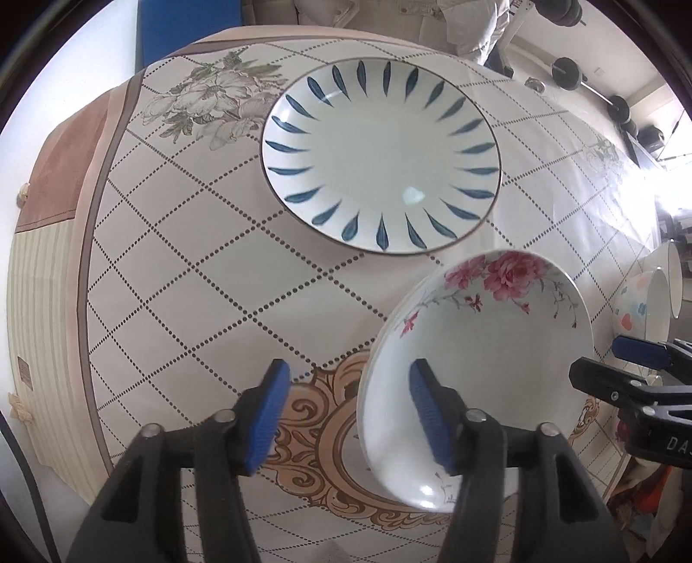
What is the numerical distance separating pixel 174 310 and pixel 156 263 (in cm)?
4.5

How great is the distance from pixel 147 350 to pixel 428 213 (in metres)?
0.258

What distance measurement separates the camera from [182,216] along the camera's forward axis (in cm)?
18.3

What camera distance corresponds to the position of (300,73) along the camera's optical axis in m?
0.187

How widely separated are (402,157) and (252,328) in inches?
6.92

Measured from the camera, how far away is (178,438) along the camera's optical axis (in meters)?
0.062

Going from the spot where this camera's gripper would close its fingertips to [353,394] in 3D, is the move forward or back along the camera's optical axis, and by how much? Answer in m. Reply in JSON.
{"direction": "forward", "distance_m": 0.055}

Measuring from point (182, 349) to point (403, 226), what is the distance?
19.6 cm

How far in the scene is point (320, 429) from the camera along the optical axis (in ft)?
0.605

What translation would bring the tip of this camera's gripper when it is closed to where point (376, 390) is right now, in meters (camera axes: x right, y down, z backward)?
(0.018, 0.022, -0.020)

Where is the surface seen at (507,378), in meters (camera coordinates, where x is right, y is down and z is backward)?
(0.128, 0.067, -0.178)

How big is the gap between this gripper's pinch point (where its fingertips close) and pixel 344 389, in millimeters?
65

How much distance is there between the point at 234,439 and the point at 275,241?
147 mm

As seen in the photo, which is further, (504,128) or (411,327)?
(504,128)

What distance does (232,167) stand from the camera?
0.607 ft

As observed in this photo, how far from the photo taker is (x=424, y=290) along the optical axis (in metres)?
0.146

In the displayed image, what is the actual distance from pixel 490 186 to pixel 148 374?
321 mm

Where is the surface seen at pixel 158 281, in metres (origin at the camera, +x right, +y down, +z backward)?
(-0.158, -0.011, -0.182)

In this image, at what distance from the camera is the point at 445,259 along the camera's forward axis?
0.618 feet

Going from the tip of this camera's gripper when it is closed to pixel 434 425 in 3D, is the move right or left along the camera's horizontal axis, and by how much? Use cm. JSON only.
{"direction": "right", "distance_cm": 2.8}

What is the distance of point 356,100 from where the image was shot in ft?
0.605

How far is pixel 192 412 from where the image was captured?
0.181 metres

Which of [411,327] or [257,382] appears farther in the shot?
[257,382]

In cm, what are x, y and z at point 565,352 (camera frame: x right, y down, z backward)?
(17.9, 4.7, -15.9)
